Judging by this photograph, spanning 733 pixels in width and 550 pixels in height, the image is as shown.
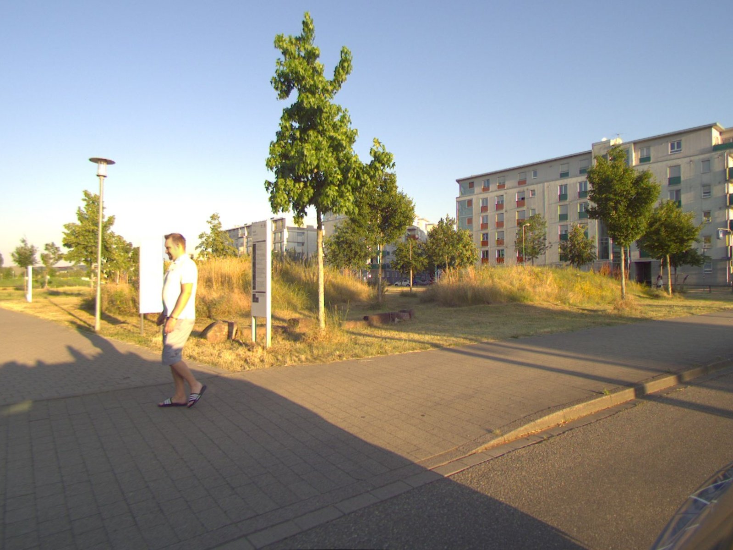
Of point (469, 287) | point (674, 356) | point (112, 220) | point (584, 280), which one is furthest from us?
point (112, 220)

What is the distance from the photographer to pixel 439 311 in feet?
53.6

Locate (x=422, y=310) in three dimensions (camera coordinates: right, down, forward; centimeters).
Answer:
(206, 124, 1707)

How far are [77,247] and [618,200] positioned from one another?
28.1 meters

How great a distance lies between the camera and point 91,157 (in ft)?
36.5

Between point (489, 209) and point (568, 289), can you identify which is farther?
point (489, 209)

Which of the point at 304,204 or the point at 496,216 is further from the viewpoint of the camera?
the point at 496,216

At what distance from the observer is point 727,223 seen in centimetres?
5349

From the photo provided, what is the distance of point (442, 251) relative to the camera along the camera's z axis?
39.9 m

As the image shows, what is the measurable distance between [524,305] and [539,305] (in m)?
0.78

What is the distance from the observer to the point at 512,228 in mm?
74301

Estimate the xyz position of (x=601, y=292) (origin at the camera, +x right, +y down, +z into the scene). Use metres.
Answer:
(11.28, 0.81, 22.59)

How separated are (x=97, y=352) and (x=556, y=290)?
56.5ft

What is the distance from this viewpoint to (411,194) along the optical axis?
67.6ft

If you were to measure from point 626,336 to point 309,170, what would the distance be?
741 cm

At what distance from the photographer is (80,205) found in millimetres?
27491

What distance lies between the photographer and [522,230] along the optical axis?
63.4m

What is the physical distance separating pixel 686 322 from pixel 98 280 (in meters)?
15.3

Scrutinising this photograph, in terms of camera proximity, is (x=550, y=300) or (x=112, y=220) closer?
(x=550, y=300)

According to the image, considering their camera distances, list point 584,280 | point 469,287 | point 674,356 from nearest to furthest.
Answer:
1. point 674,356
2. point 469,287
3. point 584,280

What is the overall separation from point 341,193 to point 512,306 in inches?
392

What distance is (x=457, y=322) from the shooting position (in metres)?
12.3

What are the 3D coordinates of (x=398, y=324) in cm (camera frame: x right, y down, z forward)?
(83, 123, 1190)
